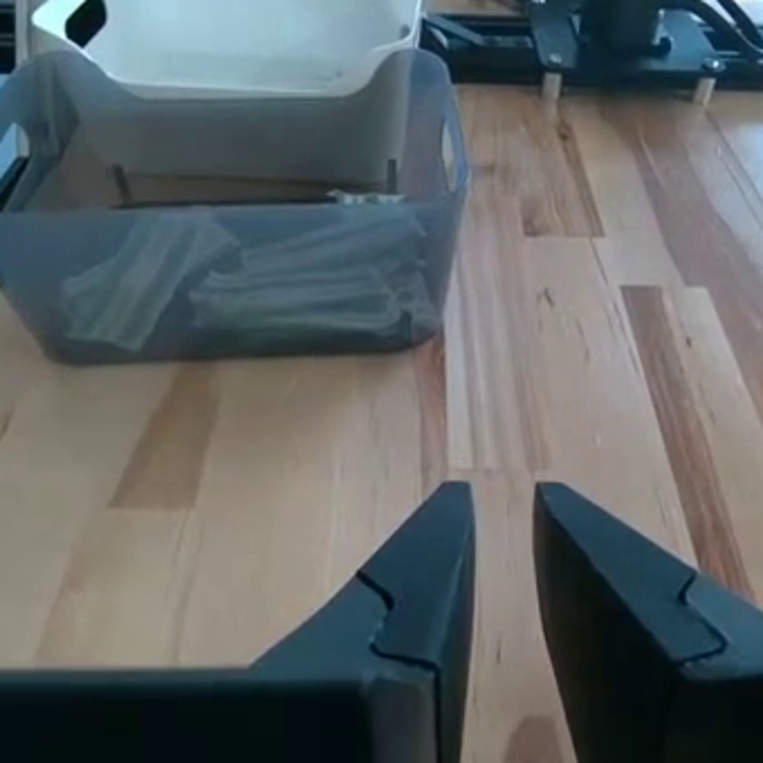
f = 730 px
Can you see if the grey bin located at (216,227) is left of the fingertips?
Yes.
what's the forward distance to the grey bin located at (216,227) from the fingertips along the gripper's pointing direction
Still 17.8 centimetres.
